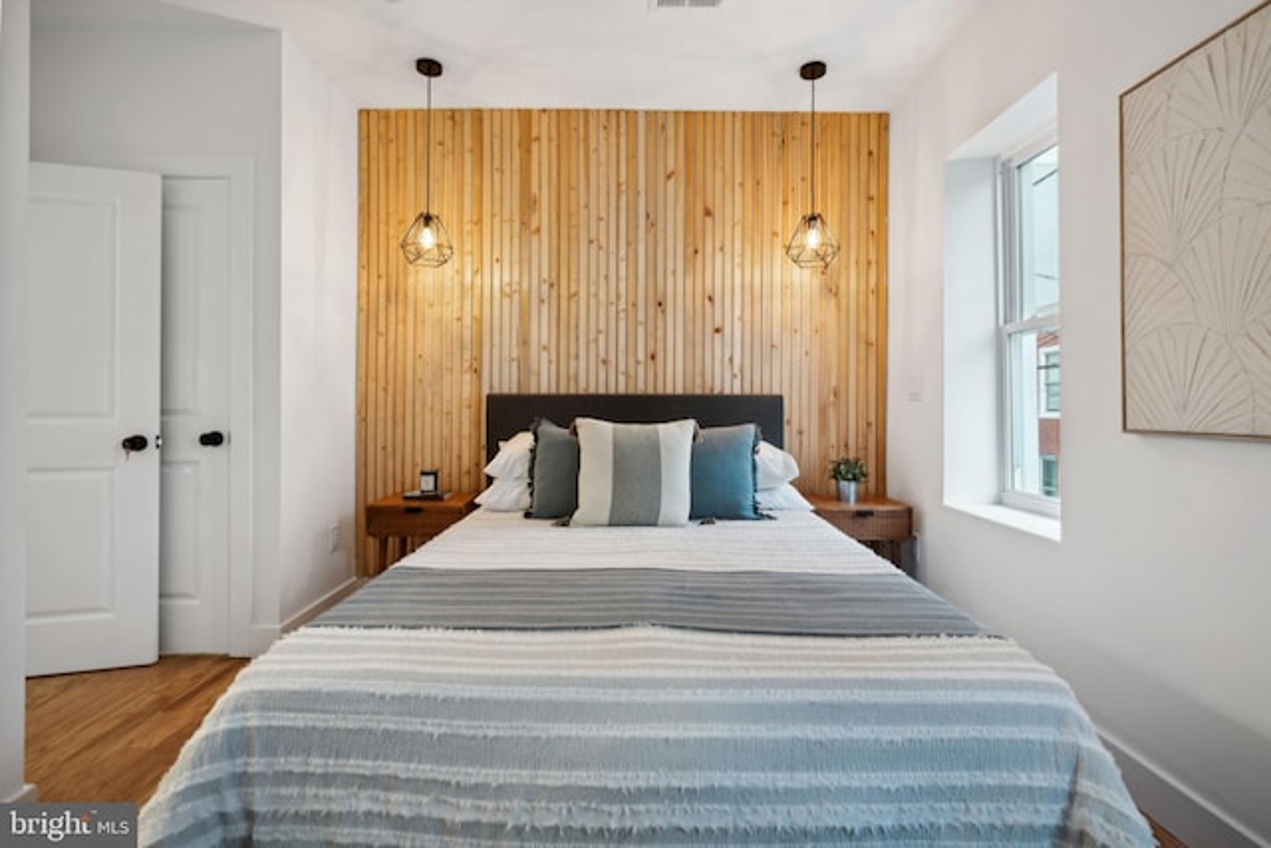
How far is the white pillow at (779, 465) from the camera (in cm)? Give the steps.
Edge pixels: (762, 440), (762, 491)
Real size ≈ 23.7 cm
Apparent size = 491 - 440 = 51 px
Focal length ≈ 600 px
Depth = focal length · real size / apparent size = 600 · 23.7 / 51 = 278.8 cm
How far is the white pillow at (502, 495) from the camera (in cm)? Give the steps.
Edge pixels: (475, 498), (530, 498)
Real size ≈ 25.1 cm
Apparent size = 530 - 475 = 55 px
Depth = focal length · real size / apparent size = 600 · 25.1 / 55 = 273.8 cm
